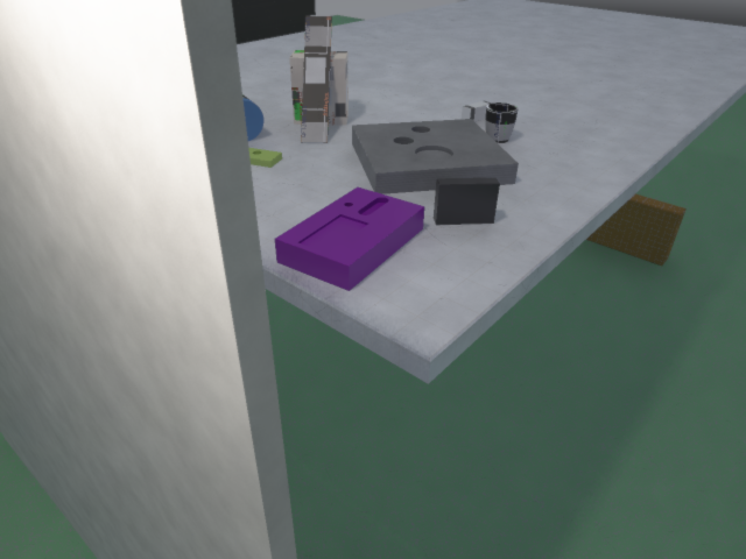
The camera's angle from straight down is 56°.
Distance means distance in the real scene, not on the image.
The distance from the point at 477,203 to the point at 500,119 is 273 mm.
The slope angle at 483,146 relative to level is 0°.
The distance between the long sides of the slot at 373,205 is 16 mm.
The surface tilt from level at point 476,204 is 90°.
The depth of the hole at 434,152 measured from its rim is 7 mm.
